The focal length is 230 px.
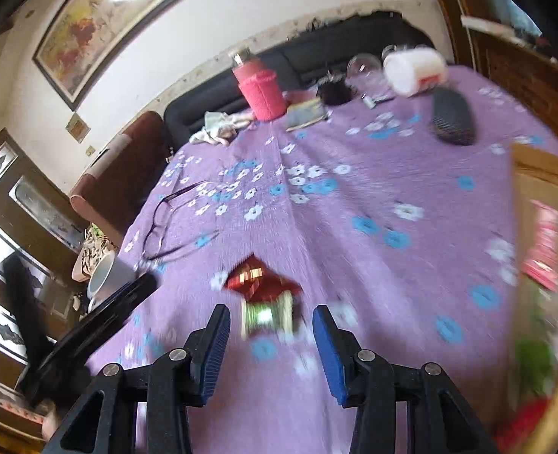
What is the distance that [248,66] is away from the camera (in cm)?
40.3

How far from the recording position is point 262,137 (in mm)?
448

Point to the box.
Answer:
(534,178)

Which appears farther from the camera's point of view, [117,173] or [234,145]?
[117,173]

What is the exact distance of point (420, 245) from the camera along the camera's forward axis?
0.177 meters

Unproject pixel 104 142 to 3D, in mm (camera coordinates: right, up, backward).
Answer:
(-1725, 901, -1742)

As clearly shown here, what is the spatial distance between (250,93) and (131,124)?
4.916 ft

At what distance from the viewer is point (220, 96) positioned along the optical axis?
1290 millimetres

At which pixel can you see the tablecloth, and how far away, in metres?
[349, 253], 0.203 metres

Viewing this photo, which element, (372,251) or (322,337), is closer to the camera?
(322,337)

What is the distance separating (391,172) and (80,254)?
9.498ft

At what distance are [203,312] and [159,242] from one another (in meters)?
0.194

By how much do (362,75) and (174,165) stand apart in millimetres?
518

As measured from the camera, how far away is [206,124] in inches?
23.02

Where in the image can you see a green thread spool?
(270, 316)

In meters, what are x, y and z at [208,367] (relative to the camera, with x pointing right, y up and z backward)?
(-0.026, -0.052, -0.072)

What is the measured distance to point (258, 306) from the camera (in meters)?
0.193

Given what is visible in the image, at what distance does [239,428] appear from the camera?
139 millimetres

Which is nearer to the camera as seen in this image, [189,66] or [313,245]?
[313,245]

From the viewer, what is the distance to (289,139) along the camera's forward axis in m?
0.385
